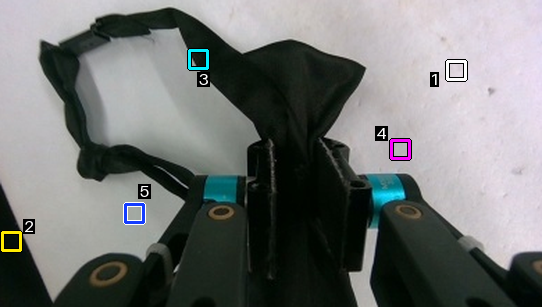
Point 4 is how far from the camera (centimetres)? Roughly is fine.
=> Its depth is about 12 centimeters.
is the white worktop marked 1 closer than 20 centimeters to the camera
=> Yes
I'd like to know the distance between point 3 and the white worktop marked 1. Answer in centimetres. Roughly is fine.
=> My estimate is 10 centimeters.
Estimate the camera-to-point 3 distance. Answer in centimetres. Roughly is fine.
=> I'd say 11 centimeters.
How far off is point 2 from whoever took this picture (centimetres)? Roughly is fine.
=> 13 centimeters.
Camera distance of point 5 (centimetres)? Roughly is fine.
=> It's about 12 centimeters away.
